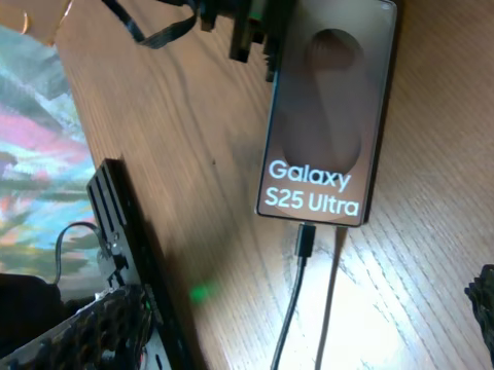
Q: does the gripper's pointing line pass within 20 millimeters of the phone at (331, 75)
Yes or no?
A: No.
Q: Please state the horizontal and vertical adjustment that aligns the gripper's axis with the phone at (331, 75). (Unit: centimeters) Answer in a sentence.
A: To center the phone at (331, 75) on the tool axis, the gripper moves 2.4 centimeters right and 4.4 centimeters up.
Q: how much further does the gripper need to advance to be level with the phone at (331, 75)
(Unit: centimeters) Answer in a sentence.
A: Along the gripper's pointing direction, the phone at (331, 75) lies ahead of the fingertips by 16.5 centimeters.
